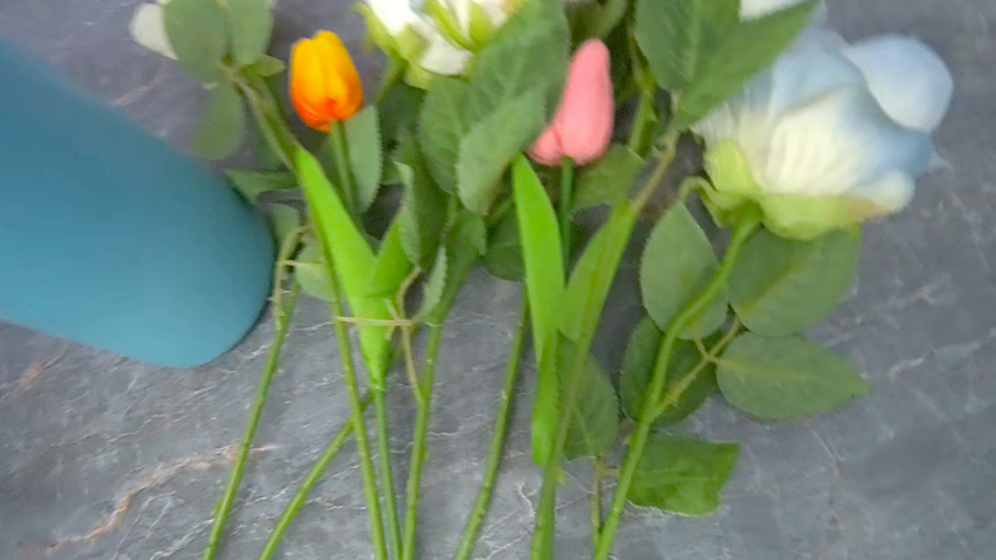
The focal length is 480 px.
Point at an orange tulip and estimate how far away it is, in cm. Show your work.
Location: (325, 80)
Opposite edges: (290, 96), (354, 66)
Size in pixels = √((354 − 290)² + (96 − 66)²) = 71 px
True size ≈ 3.4 cm
Distance = focal length × true size / size in pixels = 480 × 3.4 / 71 = 23.0 cm
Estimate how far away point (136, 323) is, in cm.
20.8
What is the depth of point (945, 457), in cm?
17.9
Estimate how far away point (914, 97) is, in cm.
15.0
